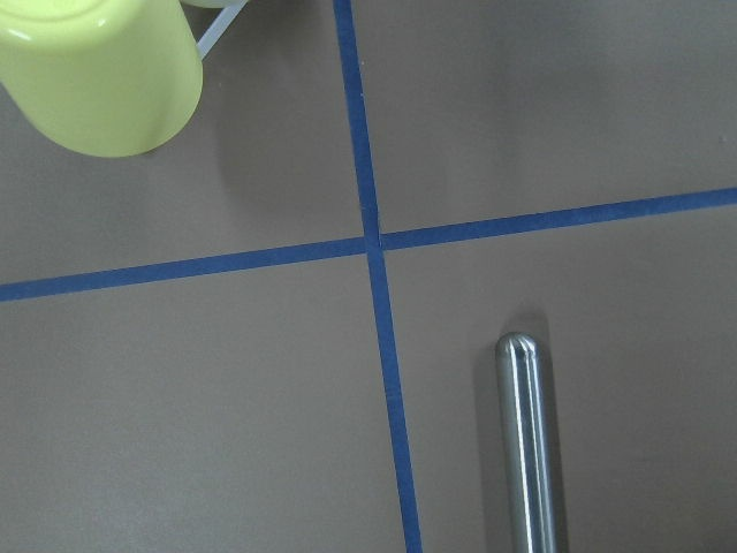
[INFO] shallower of the point at (561, 426) and the point at (97, 39): point at (97, 39)
[INFO] the point at (209, 19) depth value (cm): 29
[INFO] the point at (10, 89) camera depth (cm): 18
[INFO] 3D distance between the point at (683, 76) and the point at (256, 108) (cm): 24
